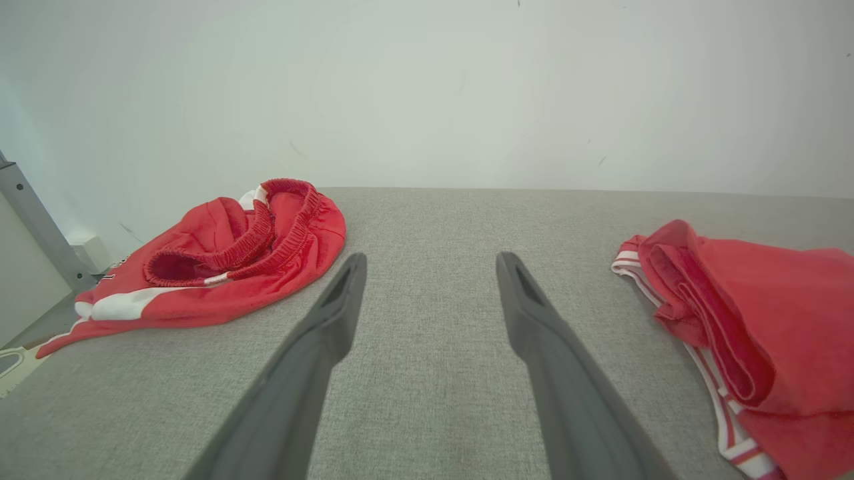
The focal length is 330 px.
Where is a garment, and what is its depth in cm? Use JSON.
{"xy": [247, 249], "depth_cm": 28.8}
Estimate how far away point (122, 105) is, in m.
0.597
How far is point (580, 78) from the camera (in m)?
0.537
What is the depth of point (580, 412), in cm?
6.3
